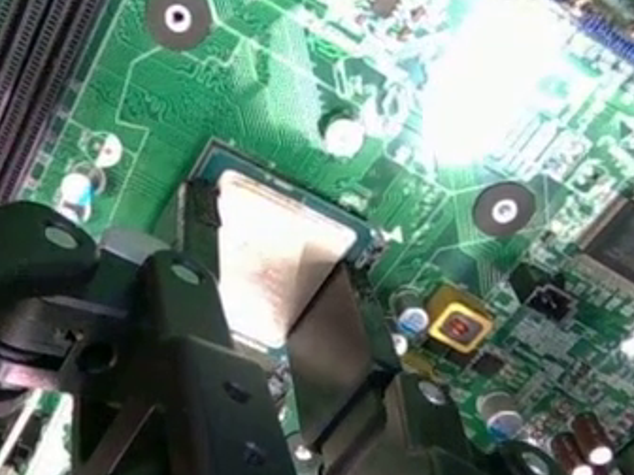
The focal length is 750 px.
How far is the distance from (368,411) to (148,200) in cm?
6.4

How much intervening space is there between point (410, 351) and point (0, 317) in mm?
98

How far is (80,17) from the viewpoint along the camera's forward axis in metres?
0.14

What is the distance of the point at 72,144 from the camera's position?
0.15 m

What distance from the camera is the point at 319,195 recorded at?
155 mm

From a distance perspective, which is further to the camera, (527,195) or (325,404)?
(527,195)

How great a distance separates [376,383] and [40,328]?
5.9cm

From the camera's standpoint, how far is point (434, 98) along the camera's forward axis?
0.494 ft

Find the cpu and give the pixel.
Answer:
(272, 244)

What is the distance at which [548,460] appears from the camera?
5.07 inches

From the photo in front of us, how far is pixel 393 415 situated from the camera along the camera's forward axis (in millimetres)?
120

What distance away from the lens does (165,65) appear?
0.14 metres

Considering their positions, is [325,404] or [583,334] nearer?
[325,404]

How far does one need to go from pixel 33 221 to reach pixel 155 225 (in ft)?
0.17

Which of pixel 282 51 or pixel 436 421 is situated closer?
pixel 436 421

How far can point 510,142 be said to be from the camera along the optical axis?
6.12 inches

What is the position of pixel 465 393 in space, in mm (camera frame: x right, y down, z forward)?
(35, 37, 182)

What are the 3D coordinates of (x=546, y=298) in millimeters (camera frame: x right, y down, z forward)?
(49, 14, 170)
